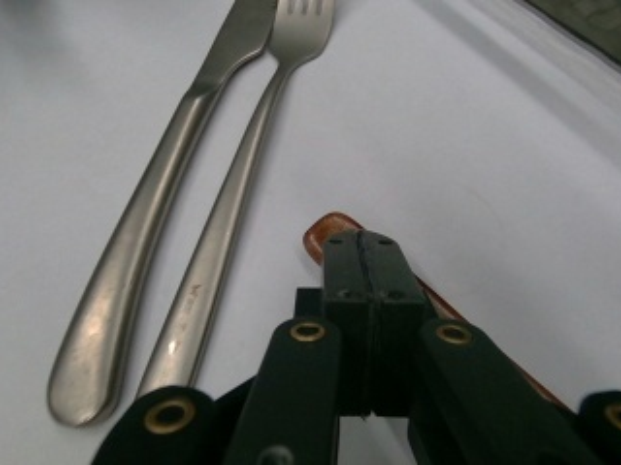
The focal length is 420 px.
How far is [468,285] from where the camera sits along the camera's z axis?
113 mm

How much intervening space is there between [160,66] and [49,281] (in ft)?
0.307

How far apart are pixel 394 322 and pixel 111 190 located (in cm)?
11.2

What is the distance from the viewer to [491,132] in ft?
0.447

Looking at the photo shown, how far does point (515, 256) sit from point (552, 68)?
7.6cm

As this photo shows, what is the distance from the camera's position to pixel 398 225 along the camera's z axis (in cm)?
12.4

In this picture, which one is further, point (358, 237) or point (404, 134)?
point (404, 134)

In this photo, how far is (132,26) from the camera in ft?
0.604

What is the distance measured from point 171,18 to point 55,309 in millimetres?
132

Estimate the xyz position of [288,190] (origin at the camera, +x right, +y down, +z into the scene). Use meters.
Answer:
(-0.007, -0.013, 0.135)

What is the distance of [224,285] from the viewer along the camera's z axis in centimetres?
12.2

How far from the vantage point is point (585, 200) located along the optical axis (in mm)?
121

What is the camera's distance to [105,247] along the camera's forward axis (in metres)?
0.132

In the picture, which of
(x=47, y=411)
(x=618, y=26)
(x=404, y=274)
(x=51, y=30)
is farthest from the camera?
(x=51, y=30)

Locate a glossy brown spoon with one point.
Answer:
(326, 231)

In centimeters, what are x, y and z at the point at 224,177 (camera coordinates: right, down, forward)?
(-2.8, -1.8, 13.9)

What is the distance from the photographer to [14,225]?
14.0cm

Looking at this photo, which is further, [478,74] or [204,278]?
[478,74]
